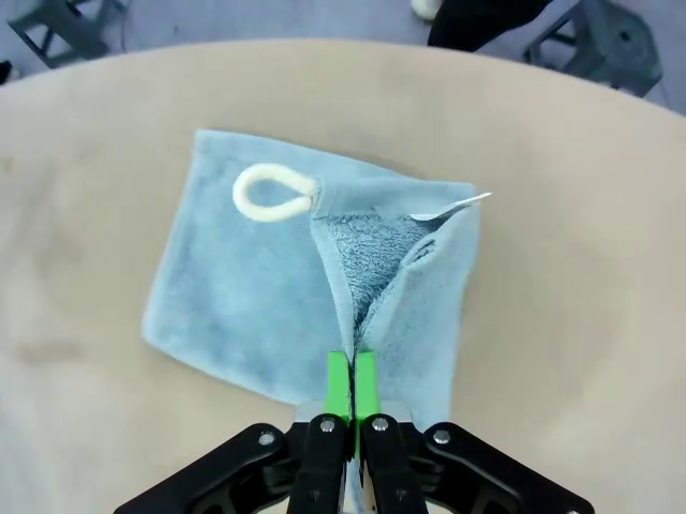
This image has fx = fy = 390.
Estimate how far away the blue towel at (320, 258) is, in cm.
28.1
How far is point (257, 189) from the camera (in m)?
0.271
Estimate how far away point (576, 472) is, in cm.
25.6
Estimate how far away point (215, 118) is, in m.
0.276
